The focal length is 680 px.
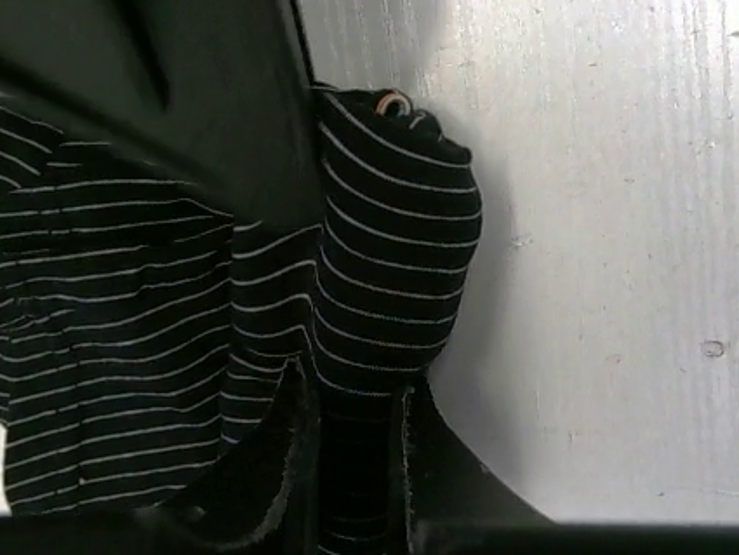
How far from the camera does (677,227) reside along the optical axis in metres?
0.138

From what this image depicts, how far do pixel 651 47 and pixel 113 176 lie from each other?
0.121 m

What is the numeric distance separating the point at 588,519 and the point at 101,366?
157 millimetres

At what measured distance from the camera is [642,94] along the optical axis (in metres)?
0.134

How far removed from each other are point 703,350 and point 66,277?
14.6cm

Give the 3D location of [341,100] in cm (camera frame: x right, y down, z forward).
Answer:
(-0.5, -3.5, 13.2)

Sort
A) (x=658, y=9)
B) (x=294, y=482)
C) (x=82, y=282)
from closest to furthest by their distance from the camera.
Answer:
1. (x=294, y=482)
2. (x=658, y=9)
3. (x=82, y=282)

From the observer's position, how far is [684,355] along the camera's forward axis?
0.143m

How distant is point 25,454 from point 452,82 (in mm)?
141

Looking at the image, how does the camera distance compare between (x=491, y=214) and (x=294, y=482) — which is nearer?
(x=294, y=482)

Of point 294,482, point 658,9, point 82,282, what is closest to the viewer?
point 294,482

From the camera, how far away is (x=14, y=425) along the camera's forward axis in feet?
0.586

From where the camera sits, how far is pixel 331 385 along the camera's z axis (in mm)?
139

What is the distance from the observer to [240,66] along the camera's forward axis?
10.5 cm

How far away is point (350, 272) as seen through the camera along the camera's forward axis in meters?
0.134

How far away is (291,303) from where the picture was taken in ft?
0.492

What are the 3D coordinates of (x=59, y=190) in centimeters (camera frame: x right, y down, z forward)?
(-7.2, -2.0, 16.2)

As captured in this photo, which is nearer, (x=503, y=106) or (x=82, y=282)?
(x=503, y=106)

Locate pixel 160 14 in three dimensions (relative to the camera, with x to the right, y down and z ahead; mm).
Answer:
(-30, -38, 99)

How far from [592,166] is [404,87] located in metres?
0.043

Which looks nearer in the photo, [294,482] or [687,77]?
[294,482]

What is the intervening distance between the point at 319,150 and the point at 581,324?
68mm

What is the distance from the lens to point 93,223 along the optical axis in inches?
6.36
